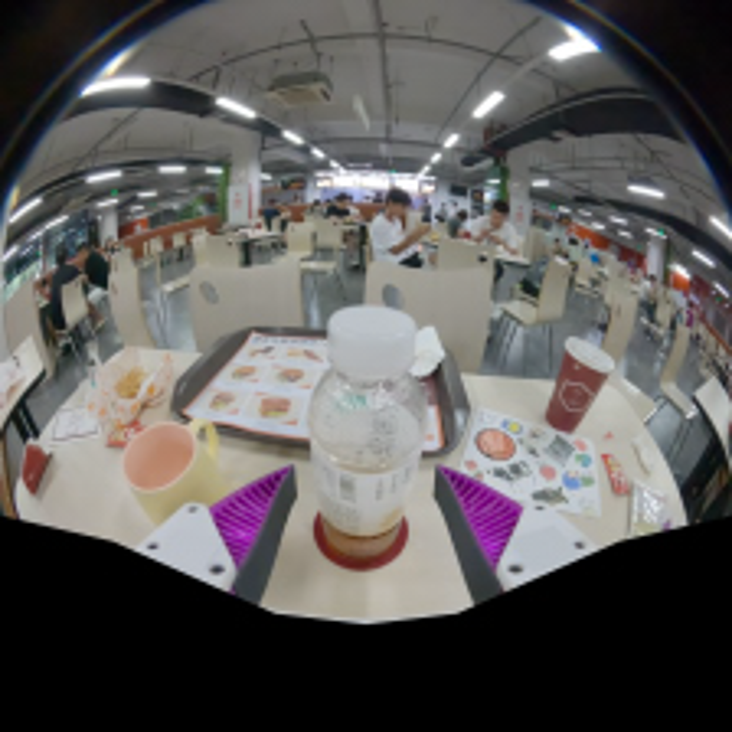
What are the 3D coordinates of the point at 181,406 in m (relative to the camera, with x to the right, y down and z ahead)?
(-0.273, 0.062, 0.354)

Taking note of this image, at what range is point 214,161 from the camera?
521.6cm

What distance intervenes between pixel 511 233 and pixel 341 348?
9.445ft

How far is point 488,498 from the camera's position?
10.8 cm

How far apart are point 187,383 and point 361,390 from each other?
374 millimetres

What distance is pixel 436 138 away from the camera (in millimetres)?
5200

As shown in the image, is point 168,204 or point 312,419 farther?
point 168,204

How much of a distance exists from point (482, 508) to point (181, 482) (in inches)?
8.12

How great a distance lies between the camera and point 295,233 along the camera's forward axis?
326.5 centimetres

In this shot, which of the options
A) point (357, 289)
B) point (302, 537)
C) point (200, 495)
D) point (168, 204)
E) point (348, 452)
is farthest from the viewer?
point (168, 204)

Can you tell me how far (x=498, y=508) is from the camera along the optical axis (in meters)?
0.100

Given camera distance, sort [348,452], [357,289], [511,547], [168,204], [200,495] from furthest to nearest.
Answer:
[168,204] > [357,289] > [200,495] > [348,452] > [511,547]

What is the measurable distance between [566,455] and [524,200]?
296.71 inches

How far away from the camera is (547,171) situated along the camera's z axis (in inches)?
198.33

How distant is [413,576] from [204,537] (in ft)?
0.661

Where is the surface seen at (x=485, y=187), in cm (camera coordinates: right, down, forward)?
(320.0, -477.1, 610.0)

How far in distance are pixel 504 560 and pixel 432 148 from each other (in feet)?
27.387

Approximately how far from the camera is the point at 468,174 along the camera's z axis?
608.5cm

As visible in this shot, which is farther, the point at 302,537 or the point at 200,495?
the point at 302,537

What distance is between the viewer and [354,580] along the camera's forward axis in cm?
19.3

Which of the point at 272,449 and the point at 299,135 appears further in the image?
the point at 299,135

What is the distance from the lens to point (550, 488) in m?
0.267

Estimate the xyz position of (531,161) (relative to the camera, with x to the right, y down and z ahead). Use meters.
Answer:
(4.093, -5.054, 4.735)
